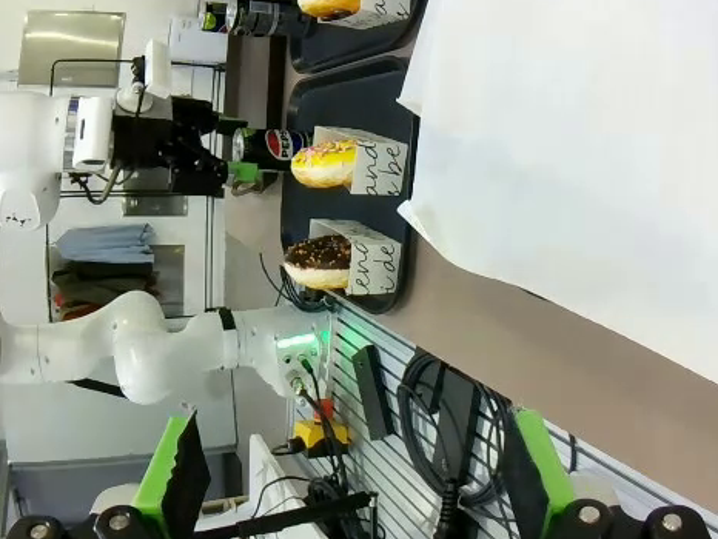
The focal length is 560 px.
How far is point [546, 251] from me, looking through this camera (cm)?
35 centimetres
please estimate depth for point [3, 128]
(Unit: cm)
49 centimetres
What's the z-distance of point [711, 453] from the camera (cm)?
26 centimetres
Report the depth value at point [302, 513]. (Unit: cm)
72 centimetres
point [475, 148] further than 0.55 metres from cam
nope
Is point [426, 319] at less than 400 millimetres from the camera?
nope
